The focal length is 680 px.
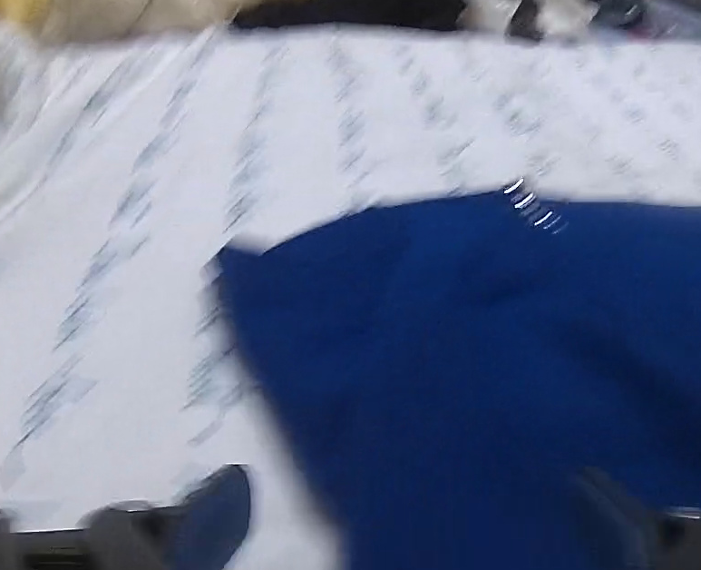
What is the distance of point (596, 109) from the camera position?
1.849 feet

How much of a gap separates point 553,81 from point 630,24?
20.48 inches

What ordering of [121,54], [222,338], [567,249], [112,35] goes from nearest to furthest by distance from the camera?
[222,338], [567,249], [121,54], [112,35]

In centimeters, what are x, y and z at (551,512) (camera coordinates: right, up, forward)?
(6.7, -7.6, 21.4)

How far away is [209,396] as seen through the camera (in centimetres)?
26.0

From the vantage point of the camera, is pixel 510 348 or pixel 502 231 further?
pixel 502 231

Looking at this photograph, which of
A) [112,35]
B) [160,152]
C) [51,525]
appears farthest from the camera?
[112,35]

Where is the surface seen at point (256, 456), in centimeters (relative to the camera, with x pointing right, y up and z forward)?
(-3.4, -6.1, 23.7)

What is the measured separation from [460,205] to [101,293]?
200mm

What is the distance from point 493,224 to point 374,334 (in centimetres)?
12.6

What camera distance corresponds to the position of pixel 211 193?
39.2 cm

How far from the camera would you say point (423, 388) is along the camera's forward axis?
0.819 feet

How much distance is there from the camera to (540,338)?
275mm

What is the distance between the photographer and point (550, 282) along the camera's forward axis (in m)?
0.319

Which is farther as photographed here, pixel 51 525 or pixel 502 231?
pixel 502 231

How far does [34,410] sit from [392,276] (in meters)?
0.169

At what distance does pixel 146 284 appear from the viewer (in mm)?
317

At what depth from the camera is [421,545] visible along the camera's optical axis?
0.202 m

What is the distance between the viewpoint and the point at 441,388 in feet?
0.821

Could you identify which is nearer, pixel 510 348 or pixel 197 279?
pixel 510 348

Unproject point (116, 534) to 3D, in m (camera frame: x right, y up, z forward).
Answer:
(-0.034, -0.035, 0.089)

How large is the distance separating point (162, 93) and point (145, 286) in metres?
0.258

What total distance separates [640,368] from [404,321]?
0.101 metres
